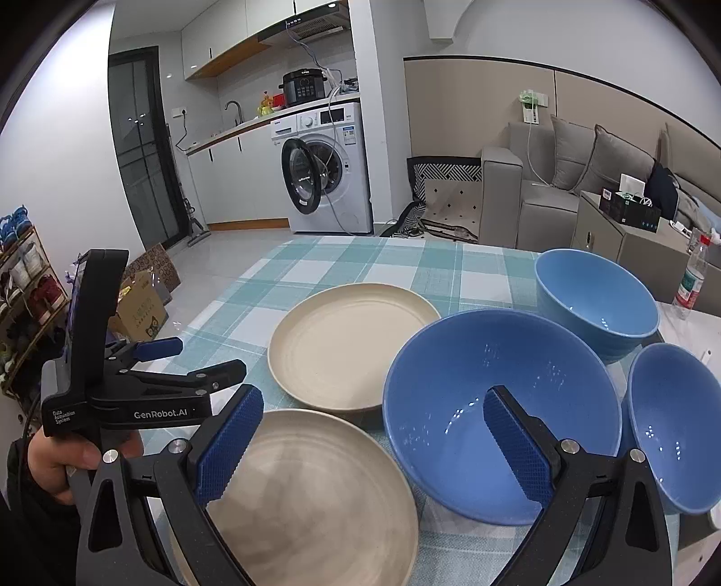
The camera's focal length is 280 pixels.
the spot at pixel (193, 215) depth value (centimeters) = 215.6
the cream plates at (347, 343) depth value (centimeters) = 32.9
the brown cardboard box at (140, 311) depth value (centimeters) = 101.1
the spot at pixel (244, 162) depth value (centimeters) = 175.1
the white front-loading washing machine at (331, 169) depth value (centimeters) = 148.1
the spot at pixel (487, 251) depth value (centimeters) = 47.9
